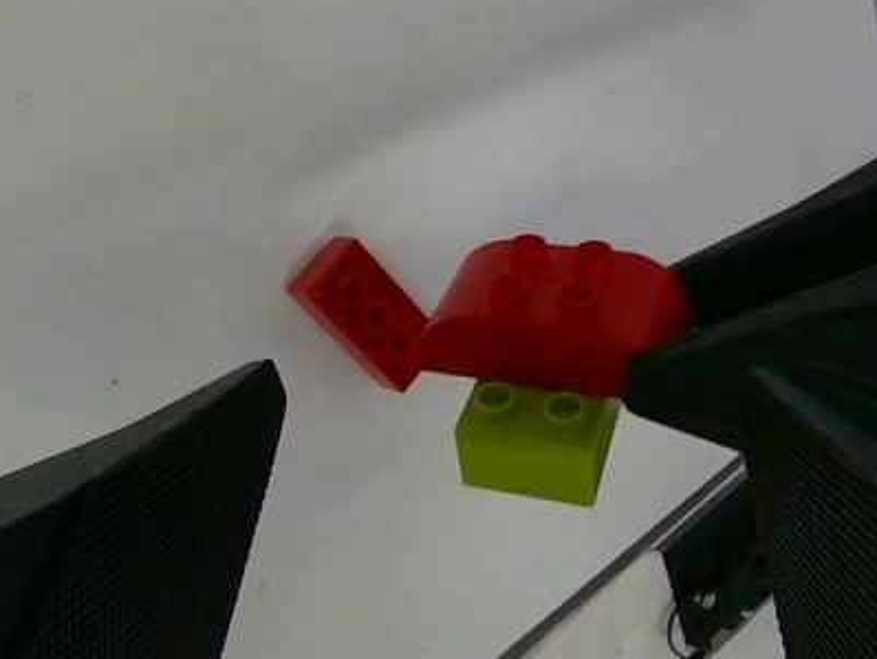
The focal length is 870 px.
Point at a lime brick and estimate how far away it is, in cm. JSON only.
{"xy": [538, 441], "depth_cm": 18.5}
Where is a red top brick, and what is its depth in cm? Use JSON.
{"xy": [556, 311], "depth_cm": 19.0}
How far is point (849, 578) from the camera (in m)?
0.095
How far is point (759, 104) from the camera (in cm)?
54.9
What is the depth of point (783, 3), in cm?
55.9
